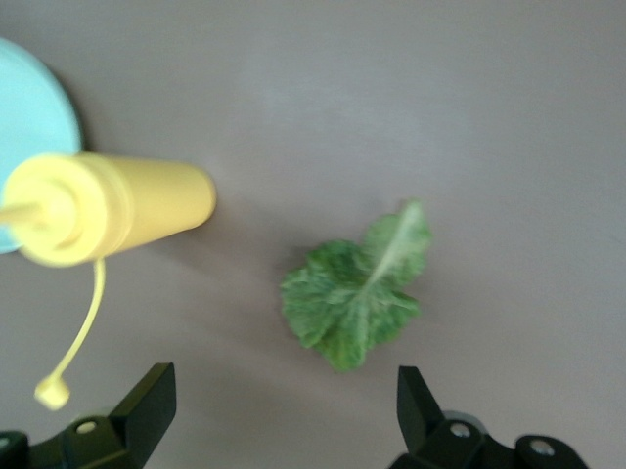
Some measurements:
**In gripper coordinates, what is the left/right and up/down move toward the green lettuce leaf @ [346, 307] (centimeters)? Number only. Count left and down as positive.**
[-4.2, 2.8]

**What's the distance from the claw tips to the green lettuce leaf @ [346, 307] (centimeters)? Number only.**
19.1

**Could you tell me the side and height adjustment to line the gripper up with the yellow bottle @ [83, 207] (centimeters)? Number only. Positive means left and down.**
[11.3, -7.0]

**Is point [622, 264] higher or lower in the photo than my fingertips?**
higher

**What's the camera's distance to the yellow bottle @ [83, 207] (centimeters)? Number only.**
20.1

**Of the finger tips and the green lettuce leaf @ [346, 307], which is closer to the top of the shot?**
the green lettuce leaf @ [346, 307]

